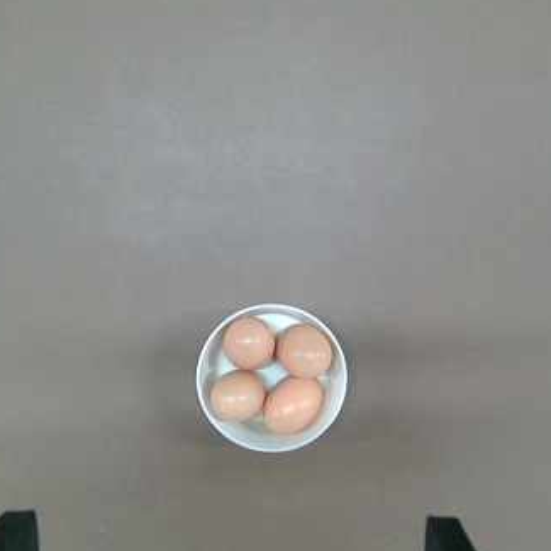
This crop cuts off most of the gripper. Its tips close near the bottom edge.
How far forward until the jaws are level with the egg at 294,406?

Estimated 35 centimeters.

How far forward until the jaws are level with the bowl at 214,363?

Estimated 37 centimeters.

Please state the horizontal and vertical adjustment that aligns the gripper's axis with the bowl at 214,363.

Shift 4 centimeters left and 4 centimeters down.

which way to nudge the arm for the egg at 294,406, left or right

Right.

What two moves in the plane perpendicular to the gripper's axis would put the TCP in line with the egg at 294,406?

Go 2 centimeters right and 7 centimeters down.

